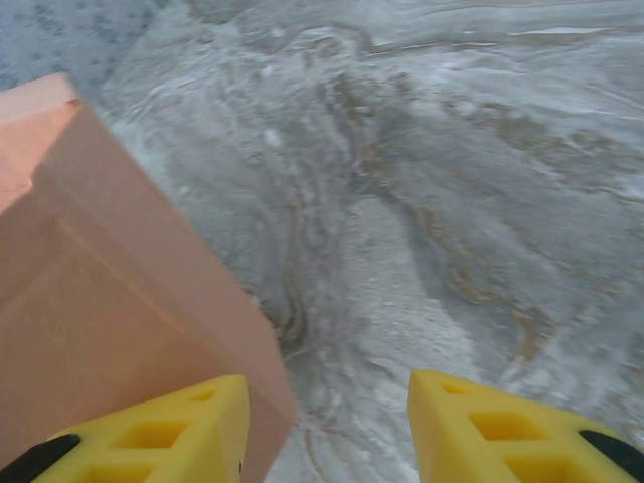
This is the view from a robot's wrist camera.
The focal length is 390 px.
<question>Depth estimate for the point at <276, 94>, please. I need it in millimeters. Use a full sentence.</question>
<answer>From the viewpoint of this photo, the point at <276, 94> is 432 millimeters away.</answer>
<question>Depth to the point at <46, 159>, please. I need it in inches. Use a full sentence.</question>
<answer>Relative to the camera, the point at <46, 159> sits at a depth of 3.4 inches.</answer>
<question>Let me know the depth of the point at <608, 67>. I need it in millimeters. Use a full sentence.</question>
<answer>Looking through the camera, the point at <608, 67> is about 275 millimeters away.</answer>
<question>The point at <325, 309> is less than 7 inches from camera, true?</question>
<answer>No.</answer>
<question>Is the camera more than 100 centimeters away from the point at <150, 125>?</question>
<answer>No.</answer>
